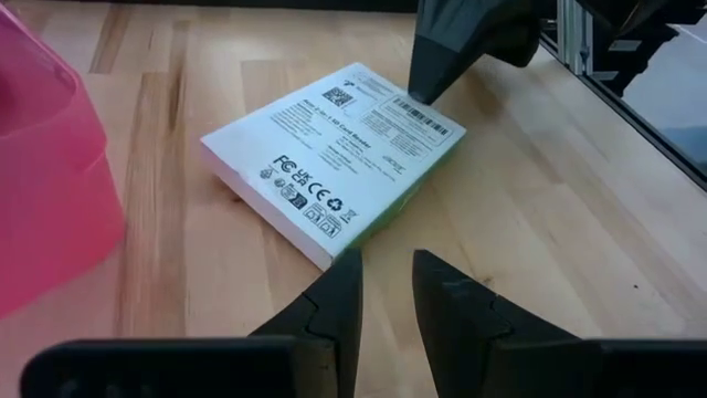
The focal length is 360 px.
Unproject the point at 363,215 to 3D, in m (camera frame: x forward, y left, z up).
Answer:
(0.156, -0.003, -0.005)

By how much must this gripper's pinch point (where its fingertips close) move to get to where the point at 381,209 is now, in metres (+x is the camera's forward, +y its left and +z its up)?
(0.051, -0.001, 0.016)

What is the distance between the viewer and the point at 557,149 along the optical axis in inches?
9.47

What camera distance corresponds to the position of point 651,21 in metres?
0.434

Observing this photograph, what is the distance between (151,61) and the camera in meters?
0.238

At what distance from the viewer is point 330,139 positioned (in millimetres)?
185

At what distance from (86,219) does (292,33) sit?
0.222m

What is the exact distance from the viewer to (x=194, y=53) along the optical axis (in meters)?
0.252

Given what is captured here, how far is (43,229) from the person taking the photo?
0.116 meters

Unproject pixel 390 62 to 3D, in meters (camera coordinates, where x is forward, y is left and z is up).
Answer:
(0.282, -0.027, 0.111)

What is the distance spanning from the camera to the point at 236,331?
0.136m

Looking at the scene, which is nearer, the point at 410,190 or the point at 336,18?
the point at 410,190

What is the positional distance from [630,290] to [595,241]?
1.13 inches

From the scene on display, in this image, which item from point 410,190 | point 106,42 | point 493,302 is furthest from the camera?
point 106,42

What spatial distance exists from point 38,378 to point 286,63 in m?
0.257

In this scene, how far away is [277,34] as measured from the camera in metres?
0.286

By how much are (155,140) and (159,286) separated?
89mm

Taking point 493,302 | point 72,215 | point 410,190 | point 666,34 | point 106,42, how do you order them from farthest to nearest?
point 666,34 > point 106,42 > point 410,190 > point 72,215 > point 493,302

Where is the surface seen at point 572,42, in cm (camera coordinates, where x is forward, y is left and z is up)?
(31.5, -19.2, 14.3)

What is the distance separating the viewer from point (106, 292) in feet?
0.451

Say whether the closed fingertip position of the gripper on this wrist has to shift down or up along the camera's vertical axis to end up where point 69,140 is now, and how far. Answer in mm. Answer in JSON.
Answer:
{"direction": "up", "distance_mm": 38}

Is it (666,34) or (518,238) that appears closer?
(518,238)

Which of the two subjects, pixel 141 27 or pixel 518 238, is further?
pixel 141 27

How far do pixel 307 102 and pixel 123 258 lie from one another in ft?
0.388

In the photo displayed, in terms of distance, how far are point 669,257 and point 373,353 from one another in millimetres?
174

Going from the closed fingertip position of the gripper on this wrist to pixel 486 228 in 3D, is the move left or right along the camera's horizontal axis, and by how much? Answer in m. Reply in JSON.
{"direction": "right", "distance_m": 0.058}

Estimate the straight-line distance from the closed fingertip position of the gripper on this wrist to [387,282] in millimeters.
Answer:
51
